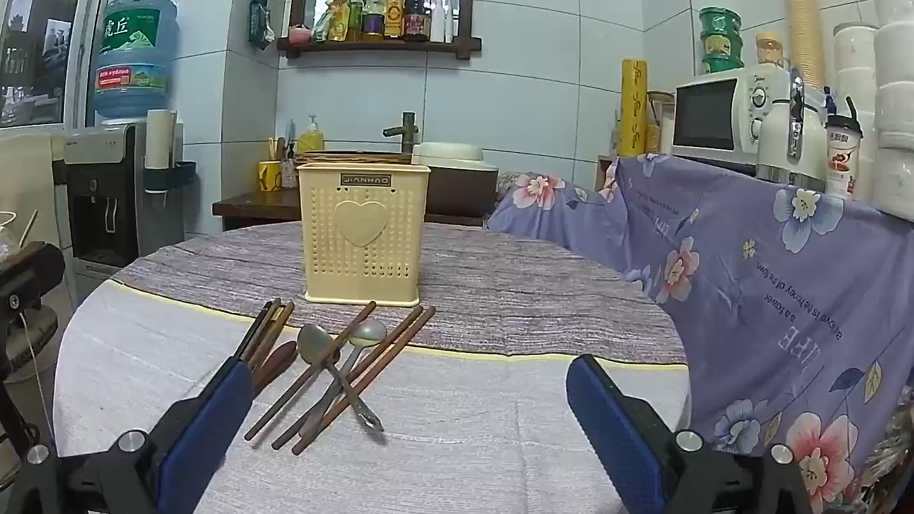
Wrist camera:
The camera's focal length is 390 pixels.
Q: Does the cream basket measure less than 300 millimeters from side to side? Yes or no?
A: yes
Q: How far into the scene is the purple woven cloth, counting from the camera? Roughly is fine. Answer in a sentence.
A: Seen from the camera, the purple woven cloth lies at a depth of 541 millimeters.
